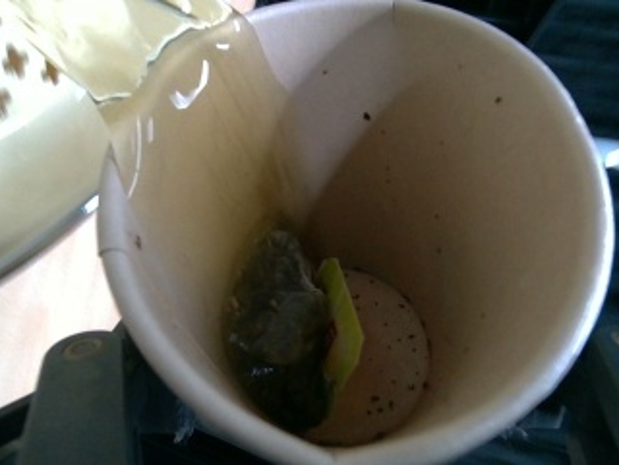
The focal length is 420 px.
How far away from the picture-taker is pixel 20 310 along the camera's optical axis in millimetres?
249

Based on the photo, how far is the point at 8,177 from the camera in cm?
9.6

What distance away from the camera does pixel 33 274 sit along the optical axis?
0.252 metres

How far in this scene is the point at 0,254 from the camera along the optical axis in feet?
0.288

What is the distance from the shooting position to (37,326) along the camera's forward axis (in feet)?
0.870

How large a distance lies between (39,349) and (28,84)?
23.1 cm

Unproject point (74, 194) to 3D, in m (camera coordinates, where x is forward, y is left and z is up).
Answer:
(0.104, 0.059, 0.010)

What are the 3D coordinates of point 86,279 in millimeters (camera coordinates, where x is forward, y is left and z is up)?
(298, 161, -34)

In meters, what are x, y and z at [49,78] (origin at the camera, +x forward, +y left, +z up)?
(0.108, 0.069, 0.041)

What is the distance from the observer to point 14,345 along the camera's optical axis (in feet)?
0.825

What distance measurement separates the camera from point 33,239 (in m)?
0.094

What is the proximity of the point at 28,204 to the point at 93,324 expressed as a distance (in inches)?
10.09

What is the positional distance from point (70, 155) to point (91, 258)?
21.7 cm

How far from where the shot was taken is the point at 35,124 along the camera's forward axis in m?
0.104

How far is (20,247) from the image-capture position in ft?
0.298

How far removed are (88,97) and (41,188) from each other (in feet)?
0.098

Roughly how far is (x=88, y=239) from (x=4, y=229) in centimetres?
21.8
